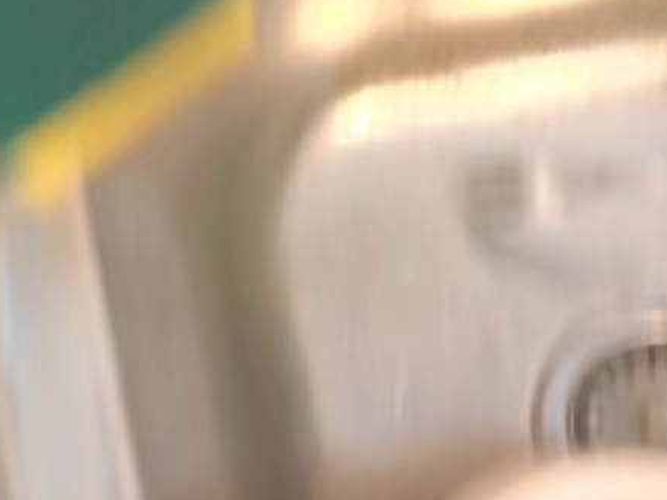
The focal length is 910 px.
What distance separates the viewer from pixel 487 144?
347mm

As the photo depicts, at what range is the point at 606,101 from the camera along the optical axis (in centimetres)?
34.1

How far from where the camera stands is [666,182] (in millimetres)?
339

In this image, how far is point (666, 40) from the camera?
0.339 m

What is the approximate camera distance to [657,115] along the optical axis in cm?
33.9

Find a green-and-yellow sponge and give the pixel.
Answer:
(35, 17)
